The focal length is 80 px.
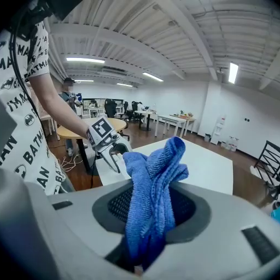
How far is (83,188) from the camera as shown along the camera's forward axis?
959 millimetres

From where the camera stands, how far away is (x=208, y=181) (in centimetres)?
29.8

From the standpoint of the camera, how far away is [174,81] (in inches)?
142.06

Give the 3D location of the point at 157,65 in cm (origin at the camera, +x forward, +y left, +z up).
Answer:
(283.7, -68.4, 334.9)

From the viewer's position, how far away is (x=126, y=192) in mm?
74

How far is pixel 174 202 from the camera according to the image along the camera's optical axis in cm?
7.0

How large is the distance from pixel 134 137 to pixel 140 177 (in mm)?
2652

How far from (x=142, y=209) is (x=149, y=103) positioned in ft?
18.726

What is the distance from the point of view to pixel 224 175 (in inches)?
12.20

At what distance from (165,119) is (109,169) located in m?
2.355

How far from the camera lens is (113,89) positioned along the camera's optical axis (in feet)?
17.192

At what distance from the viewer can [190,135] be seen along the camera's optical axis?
326.9cm

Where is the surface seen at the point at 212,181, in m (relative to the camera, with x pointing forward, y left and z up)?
(0.292, -0.357, -0.214)

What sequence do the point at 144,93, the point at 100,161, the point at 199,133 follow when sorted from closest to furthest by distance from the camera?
the point at 100,161, the point at 199,133, the point at 144,93

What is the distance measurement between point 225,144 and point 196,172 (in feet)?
11.730

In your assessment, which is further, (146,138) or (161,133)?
(161,133)

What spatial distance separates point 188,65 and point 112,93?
493.3cm

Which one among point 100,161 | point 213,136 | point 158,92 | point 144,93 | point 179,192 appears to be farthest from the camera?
point 144,93

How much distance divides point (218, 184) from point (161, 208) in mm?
437

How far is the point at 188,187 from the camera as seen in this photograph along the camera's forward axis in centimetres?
6.8

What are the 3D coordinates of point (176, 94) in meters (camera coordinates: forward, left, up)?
(3.674, -1.878, 2.416)

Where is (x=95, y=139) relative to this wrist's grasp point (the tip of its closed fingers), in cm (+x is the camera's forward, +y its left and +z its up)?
(13.1, 14.2, 5.4)

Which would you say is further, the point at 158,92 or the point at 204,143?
the point at 158,92

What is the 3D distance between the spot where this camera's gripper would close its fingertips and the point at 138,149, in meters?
0.446

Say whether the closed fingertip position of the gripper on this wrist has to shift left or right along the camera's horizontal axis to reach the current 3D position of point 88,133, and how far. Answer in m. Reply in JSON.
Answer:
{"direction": "left", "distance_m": 0.171}

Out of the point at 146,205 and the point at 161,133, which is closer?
the point at 146,205

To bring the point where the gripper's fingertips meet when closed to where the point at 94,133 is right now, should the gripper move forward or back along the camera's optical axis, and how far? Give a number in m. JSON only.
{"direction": "forward", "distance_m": 0.130}
